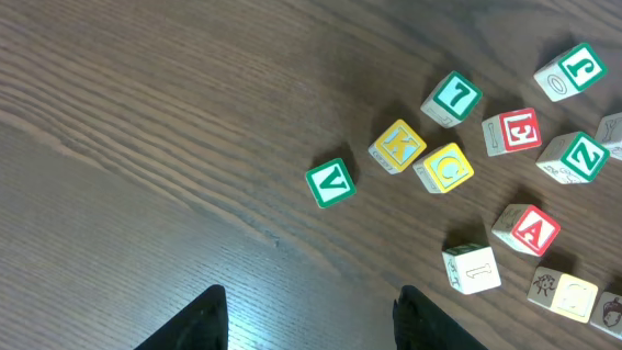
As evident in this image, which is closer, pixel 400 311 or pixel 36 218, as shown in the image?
pixel 400 311

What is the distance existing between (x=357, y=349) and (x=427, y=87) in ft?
0.749

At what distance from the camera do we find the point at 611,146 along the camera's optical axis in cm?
28.9

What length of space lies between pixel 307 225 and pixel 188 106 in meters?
0.143

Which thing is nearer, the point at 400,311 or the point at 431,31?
the point at 400,311

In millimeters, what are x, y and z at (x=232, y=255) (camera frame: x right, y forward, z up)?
(-66, 295, -67)

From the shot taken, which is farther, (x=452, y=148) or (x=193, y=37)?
(x=193, y=37)

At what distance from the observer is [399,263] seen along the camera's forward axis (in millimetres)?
296

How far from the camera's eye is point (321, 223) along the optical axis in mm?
298

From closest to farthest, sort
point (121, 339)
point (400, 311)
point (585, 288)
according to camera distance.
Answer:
point (400, 311), point (585, 288), point (121, 339)

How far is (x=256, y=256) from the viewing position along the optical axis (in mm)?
295

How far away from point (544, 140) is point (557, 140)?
11 mm

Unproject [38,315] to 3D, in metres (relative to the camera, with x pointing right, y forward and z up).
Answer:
(-0.226, 0.289, -0.116)

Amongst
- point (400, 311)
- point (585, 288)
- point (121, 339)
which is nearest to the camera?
point (400, 311)

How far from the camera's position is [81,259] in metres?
0.293

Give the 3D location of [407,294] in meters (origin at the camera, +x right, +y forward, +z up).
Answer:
(0.024, 0.087, -0.030)

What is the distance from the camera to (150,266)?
0.293m

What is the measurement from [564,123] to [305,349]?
0.292m

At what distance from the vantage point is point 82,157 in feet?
0.980

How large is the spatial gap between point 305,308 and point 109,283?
165 millimetres

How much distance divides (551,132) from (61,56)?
0.426 metres

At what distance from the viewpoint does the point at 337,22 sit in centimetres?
31.0

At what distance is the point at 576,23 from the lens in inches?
12.29
